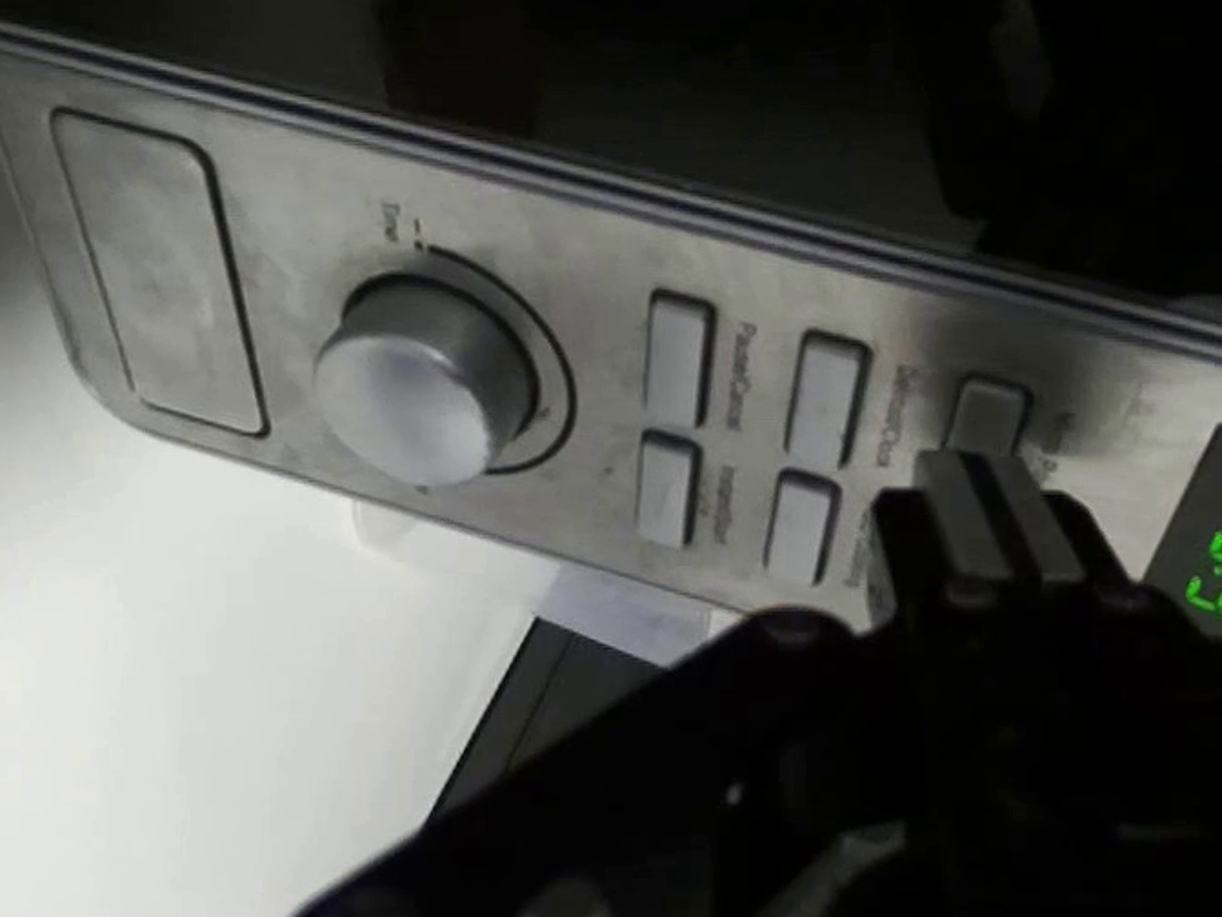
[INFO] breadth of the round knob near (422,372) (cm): 2.9
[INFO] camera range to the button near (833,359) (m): 0.178
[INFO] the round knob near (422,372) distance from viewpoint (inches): 7.4
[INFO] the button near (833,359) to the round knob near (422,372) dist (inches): 2.3
